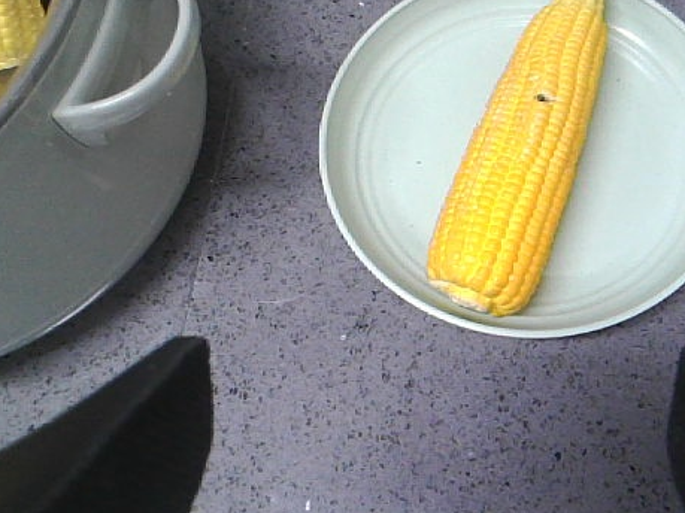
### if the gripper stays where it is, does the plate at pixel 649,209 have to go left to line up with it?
Yes

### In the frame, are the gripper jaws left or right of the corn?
Left

